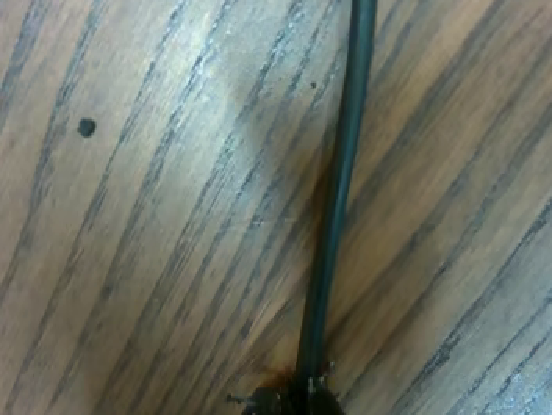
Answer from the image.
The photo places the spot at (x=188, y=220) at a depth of 9.4 centimeters.
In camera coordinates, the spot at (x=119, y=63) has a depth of 9.1 centimeters.
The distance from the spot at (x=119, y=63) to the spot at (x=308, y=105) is 3.4 centimeters.
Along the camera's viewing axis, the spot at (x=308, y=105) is 8.8 centimeters out.
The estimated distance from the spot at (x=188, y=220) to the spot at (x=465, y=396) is 6.1 centimeters.
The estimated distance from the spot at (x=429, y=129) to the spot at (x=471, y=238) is 2.1 centimeters.
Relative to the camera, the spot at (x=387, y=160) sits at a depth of 8.7 centimeters.
